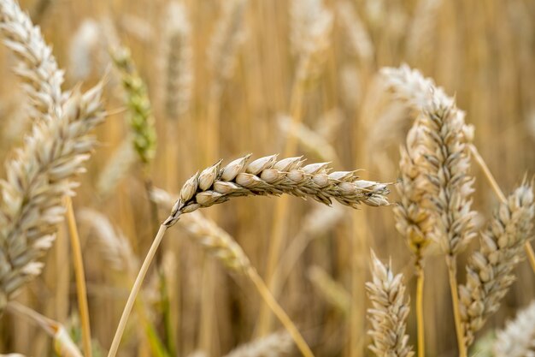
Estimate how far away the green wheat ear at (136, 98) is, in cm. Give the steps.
Edge pixels: (122, 46), (150, 161)
True span ≈ 5.5 cm
Apparent span = √((150 − 122)² + (161 − 46)²) = 118 px
Focal length ≈ 1440 px
Distance from the camera = focal length × true span / apparent span = 1440 × 5.5 / 118 = 67.1 cm
